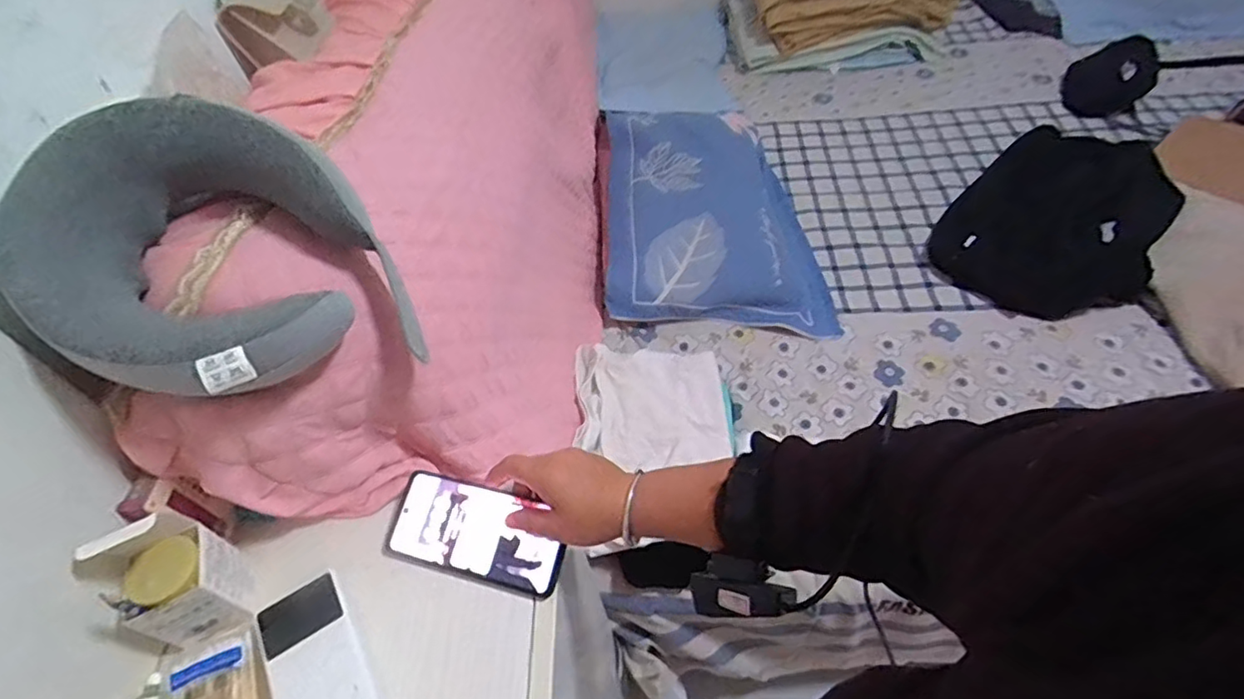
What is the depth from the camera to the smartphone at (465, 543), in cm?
53.0
